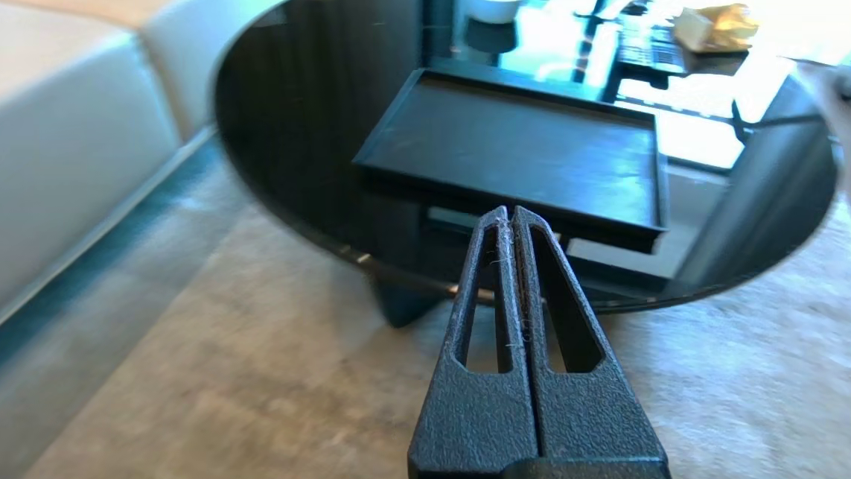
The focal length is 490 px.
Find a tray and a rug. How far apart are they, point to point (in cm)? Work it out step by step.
Tray: at (479, 144), depth ≈ 62.8 cm
Rug: at (257, 404), depth ≈ 82.3 cm
Difference in the image plane ≈ 53.9 cm
Depth difference = 82.3 - 62.8 = 19.5 cm
Total distance = √(difference in the image plane² + depth difference²) = √(53.9² + 19.5²) = 57.3 cm
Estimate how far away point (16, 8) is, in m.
0.80
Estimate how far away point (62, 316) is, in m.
0.91
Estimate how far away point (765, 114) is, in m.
0.75
